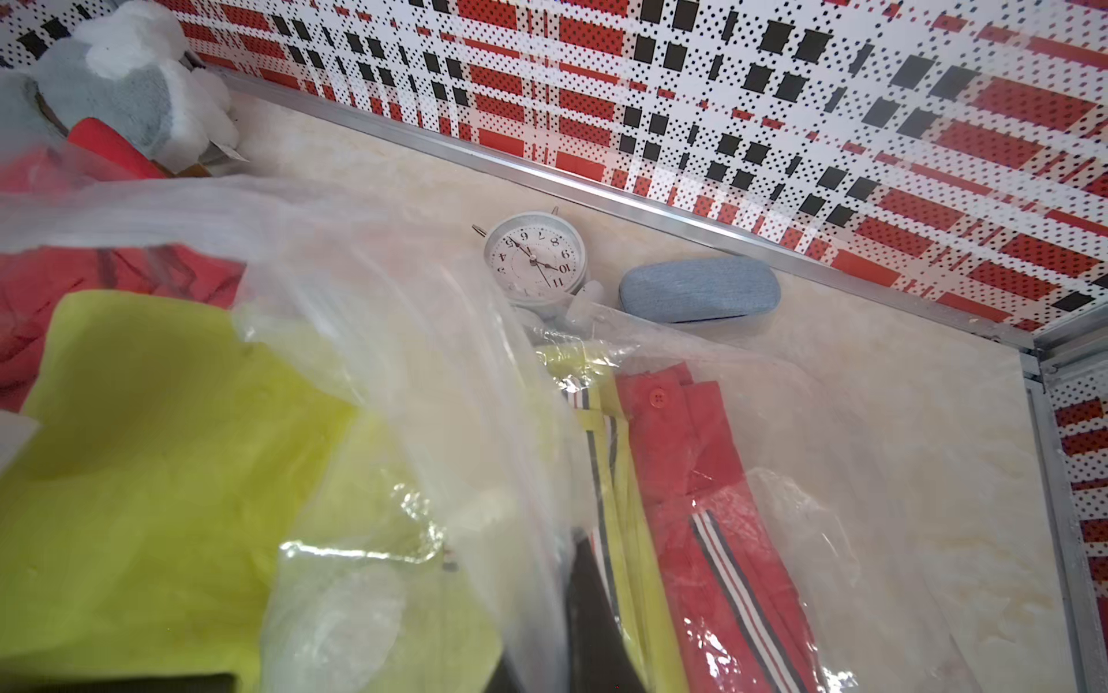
I'd like the real length of the blue-grey case at (713, 287), please.
17.4 centimetres.
How much is the width of the blue-grey case at (713, 287)?
6.7 centimetres.
